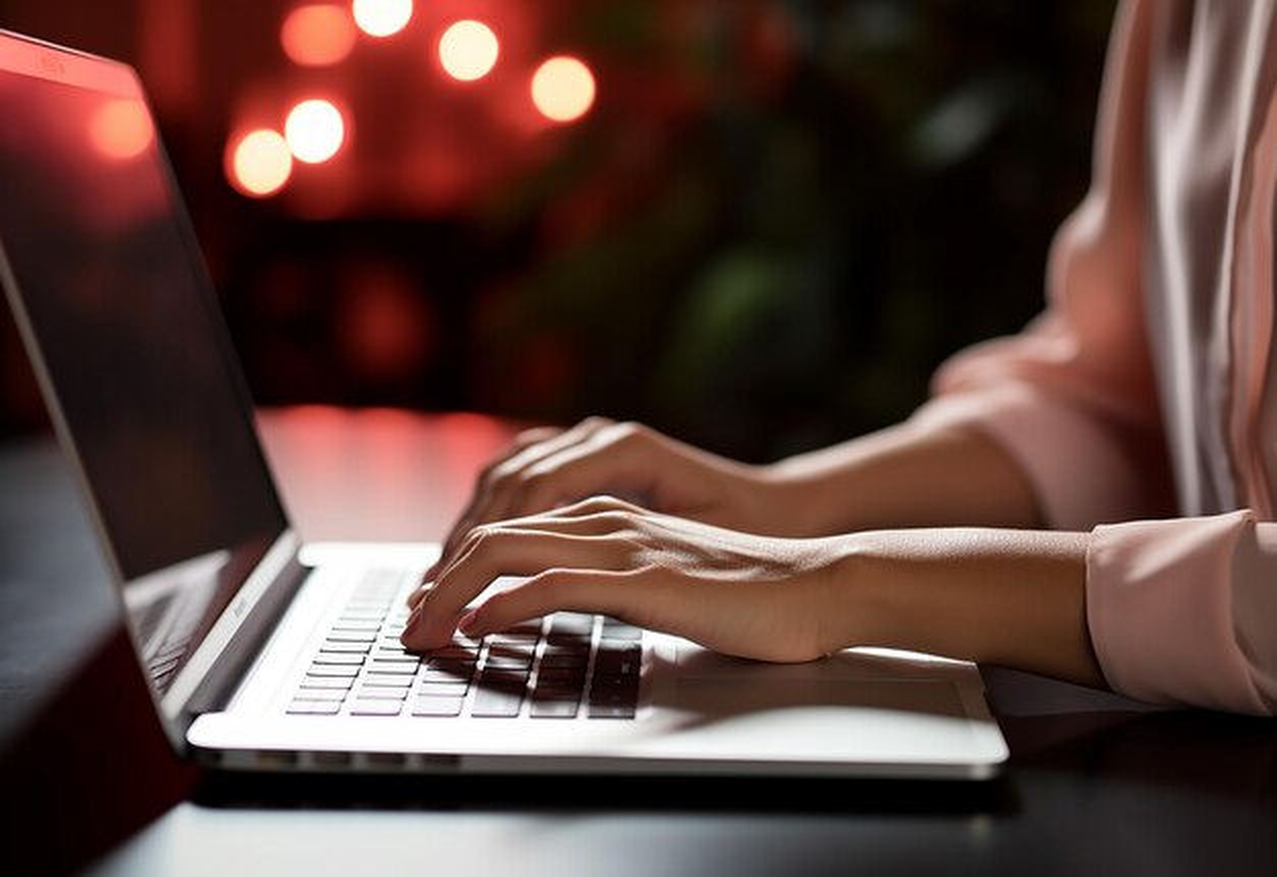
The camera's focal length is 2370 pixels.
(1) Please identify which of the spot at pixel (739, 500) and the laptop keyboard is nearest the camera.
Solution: The laptop keyboard.
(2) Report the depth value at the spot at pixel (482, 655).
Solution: 0.730 m.
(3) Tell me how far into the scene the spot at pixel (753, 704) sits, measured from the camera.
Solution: 0.686 m.
